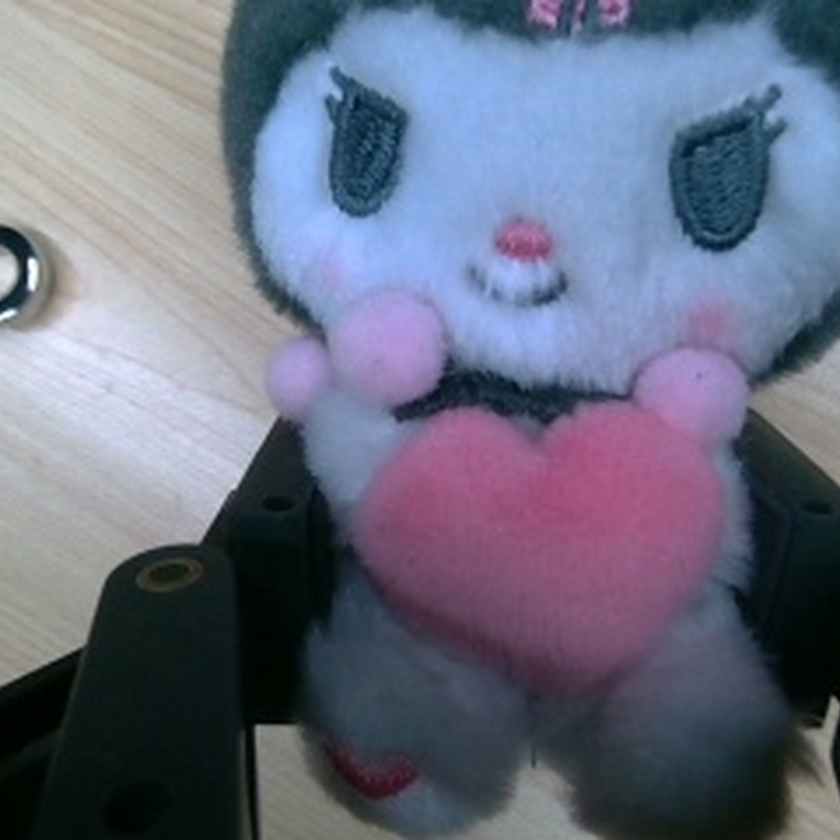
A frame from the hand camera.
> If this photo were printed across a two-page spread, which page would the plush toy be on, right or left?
right
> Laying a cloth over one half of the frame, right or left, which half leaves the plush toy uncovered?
left
